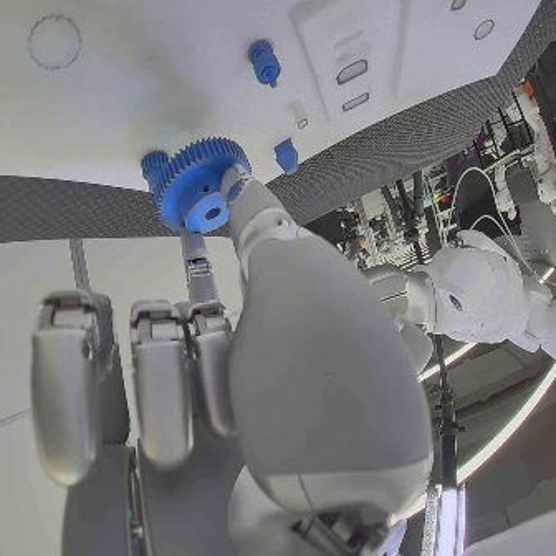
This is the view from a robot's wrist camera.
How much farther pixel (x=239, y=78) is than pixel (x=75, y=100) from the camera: 47 millimeters.
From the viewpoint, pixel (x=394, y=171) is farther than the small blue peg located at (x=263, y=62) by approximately 359 millimeters.
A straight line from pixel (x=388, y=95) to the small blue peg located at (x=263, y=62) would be 141 millimeters long.
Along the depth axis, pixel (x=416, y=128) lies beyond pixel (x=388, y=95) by 96 millimeters.
